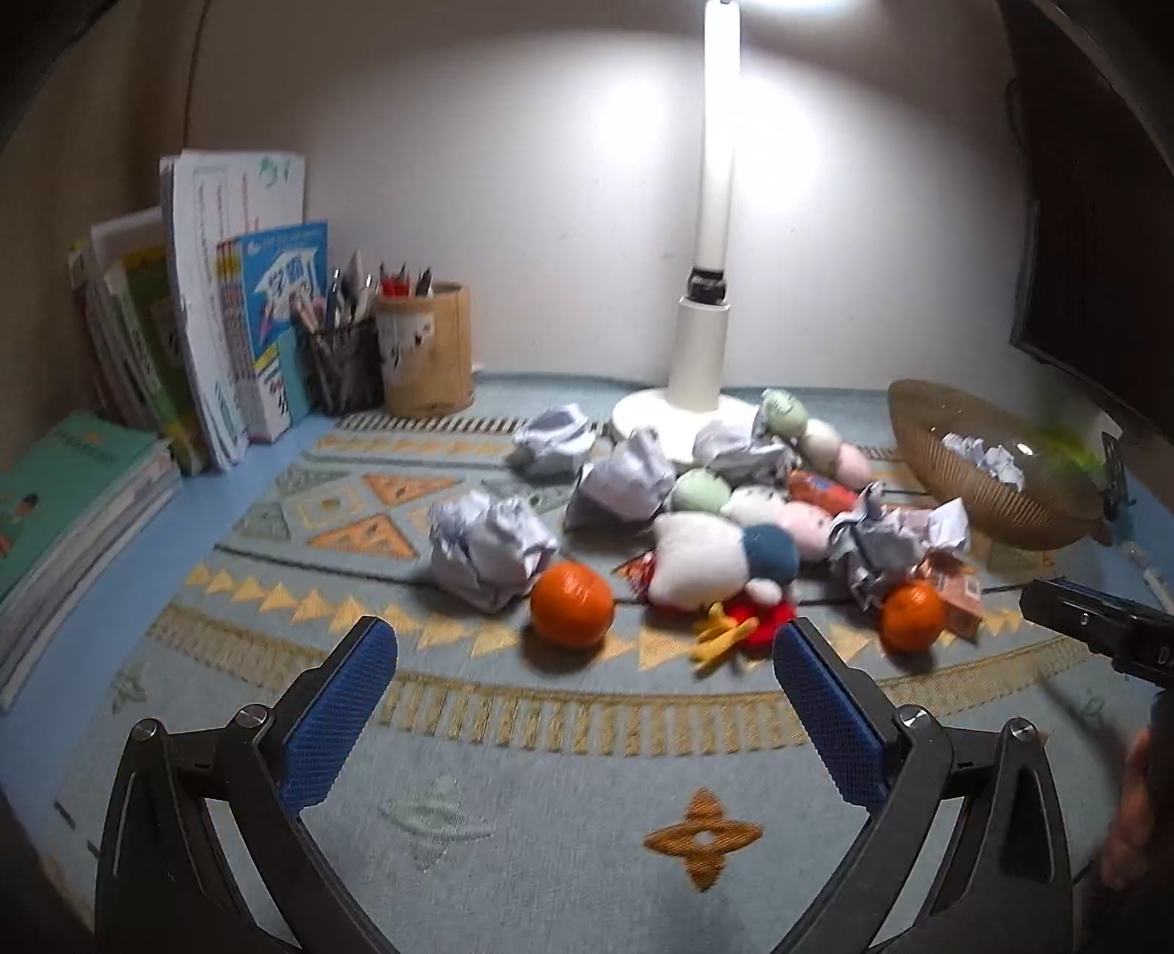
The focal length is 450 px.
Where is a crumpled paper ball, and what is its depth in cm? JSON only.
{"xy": [491, 547], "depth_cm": 20.9}
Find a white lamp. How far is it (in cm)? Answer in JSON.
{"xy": [704, 345], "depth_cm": 37.0}
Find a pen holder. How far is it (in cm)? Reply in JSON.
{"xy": [425, 352], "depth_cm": 37.7}
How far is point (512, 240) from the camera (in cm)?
40.2
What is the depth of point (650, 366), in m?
0.464
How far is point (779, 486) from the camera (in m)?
0.280
